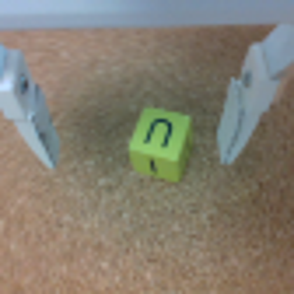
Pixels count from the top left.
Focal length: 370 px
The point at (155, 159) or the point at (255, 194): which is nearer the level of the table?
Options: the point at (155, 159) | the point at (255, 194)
the point at (255, 194)
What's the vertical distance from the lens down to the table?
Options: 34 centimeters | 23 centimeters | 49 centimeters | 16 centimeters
23 centimeters
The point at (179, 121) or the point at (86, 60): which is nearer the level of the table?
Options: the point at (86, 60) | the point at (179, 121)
the point at (86, 60)
